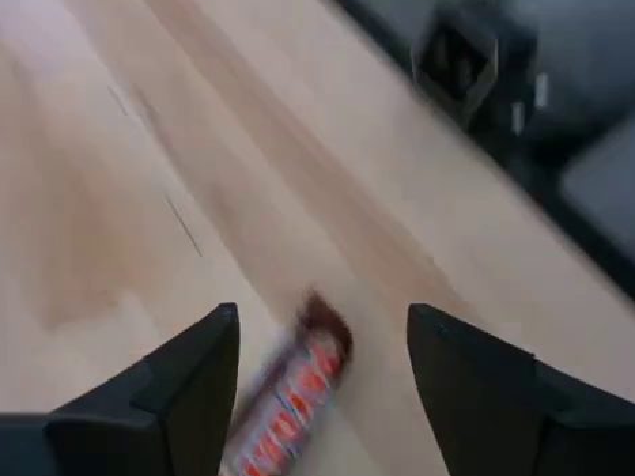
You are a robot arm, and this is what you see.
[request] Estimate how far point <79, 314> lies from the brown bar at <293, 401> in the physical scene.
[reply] 10.7 cm
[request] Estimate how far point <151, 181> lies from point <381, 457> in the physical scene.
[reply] 17.0 cm
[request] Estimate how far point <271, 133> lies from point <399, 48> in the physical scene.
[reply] 10.1 cm
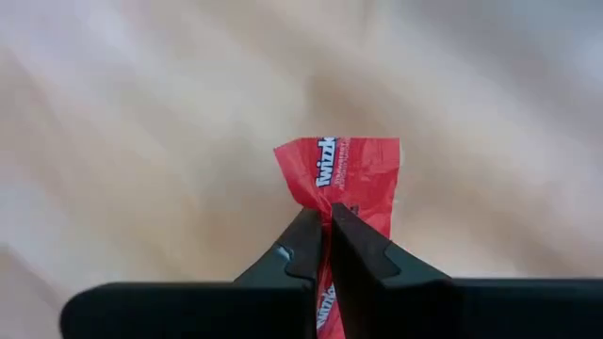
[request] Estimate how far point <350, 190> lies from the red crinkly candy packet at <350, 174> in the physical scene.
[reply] 0.6 cm
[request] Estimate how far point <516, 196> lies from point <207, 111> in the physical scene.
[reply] 16.5 cm
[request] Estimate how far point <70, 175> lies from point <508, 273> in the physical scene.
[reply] 23.9 cm
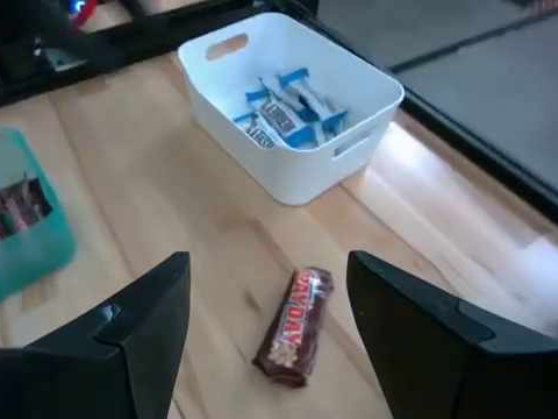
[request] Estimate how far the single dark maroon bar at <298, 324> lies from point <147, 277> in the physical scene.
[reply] 19.7 cm
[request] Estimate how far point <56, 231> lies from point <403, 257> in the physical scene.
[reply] 28.4 cm
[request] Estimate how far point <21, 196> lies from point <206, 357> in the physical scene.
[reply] 21.6 cm
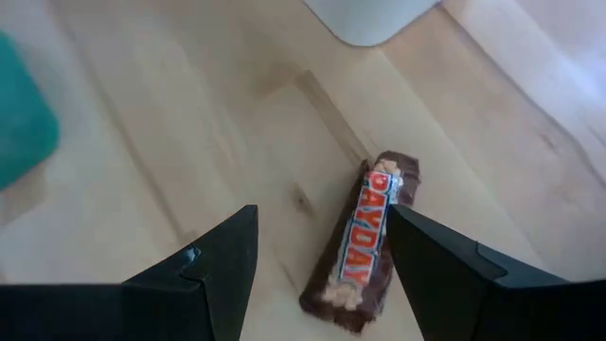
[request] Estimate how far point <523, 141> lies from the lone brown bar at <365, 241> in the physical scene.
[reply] 11.3 cm
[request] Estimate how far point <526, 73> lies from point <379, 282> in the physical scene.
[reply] 15.2 cm
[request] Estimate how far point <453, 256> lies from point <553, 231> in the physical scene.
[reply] 13.9 cm
